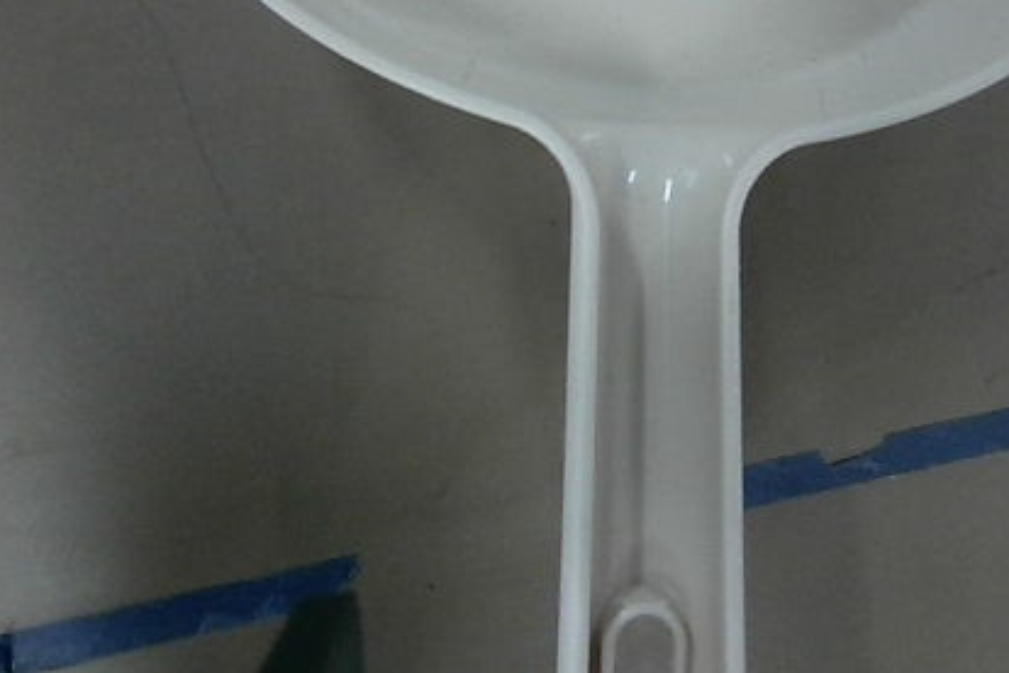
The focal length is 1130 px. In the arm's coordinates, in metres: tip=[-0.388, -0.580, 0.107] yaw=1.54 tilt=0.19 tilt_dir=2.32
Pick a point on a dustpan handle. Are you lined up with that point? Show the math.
Dustpan handle: pixel (651, 427)
Going straight down, the gripper lands at: (657, 552)
Offset right in the image ≈ 0.000 m
Offset up in the image ≈ 0.020 m
Image right, in the arm's axes = (cos(yaw), sin(yaw)) = (cos(1.54), sin(1.54)) = (0.031, 1.000)
Image up, in the arm's axes = (-sin(yaw), cos(yaw)) = (-1.000, 0.031)
Move = offset right · image right + offset up · image up = 0.000 · (0.031, 1.000) + 0.020 · (-1.000, 0.031) = (-0.020, 0.001) m
New position = tip + move = (-0.388, -0.580) + (-0.020, 0.001) = (-0.408, -0.579) m
Length of the move = √((-0.020)² + 0.001²) = 0.02002 m
Lined up (within 0.02 m)? 0.02002 ≥ 0.02, so no
